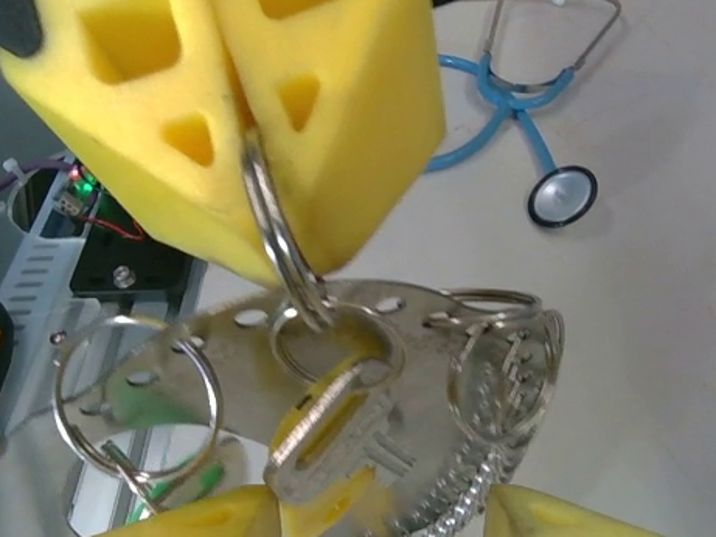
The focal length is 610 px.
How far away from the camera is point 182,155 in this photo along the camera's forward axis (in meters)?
0.067

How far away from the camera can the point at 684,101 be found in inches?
18.49

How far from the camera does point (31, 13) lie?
71 mm

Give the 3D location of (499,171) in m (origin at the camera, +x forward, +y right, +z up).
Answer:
(0.429, 0.099, 0.068)

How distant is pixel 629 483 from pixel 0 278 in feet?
1.260

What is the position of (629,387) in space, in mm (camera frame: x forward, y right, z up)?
(314, 143, -62)

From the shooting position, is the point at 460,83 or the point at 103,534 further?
the point at 460,83

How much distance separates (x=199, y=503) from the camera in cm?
8.3

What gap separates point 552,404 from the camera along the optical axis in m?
0.310

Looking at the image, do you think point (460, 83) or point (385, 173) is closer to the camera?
point (385, 173)

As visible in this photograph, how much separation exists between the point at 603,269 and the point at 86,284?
1.029 feet

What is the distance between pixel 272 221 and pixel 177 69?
0.067 ft

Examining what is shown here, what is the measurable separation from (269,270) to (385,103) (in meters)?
0.023

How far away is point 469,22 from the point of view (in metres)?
0.563

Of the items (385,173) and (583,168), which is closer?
(385,173)

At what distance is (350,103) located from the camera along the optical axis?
0.215ft

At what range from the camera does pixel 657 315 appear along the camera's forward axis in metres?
0.342

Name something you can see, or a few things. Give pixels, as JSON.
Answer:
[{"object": "keys", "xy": [323, 446]}, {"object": "small split ring", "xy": [297, 280]}, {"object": "keyring", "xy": [494, 461]}]
